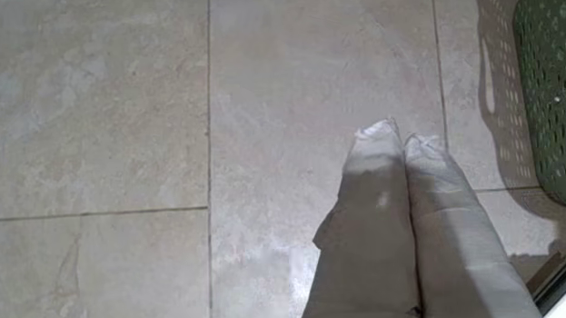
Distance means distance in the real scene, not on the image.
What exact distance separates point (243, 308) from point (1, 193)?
379mm

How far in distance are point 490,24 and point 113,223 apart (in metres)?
0.599

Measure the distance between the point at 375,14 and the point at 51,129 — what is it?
1.610 feet

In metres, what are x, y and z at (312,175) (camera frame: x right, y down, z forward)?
(0.041, 0.022, 0.813)

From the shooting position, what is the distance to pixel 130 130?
33.90 inches

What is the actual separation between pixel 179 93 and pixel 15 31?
0.874 feet

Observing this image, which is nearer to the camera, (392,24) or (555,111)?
(555,111)

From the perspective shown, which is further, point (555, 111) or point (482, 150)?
point (482, 150)

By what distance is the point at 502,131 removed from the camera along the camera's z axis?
2.608 ft

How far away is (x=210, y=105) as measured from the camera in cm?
85.3

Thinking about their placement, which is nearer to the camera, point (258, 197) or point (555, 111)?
point (555, 111)

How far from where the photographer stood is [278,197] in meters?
0.813

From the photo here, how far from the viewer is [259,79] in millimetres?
853

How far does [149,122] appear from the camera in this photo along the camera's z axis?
860 mm

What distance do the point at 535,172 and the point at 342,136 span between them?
270 mm

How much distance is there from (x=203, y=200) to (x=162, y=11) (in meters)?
0.287

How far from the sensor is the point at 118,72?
0.881 meters

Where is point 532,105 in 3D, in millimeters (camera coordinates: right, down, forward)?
(320, -69, 733)

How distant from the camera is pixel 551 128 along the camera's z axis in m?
0.653

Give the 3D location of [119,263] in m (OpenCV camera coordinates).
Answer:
(-0.218, 0.141, 0.821)

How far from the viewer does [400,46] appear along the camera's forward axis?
84.0cm
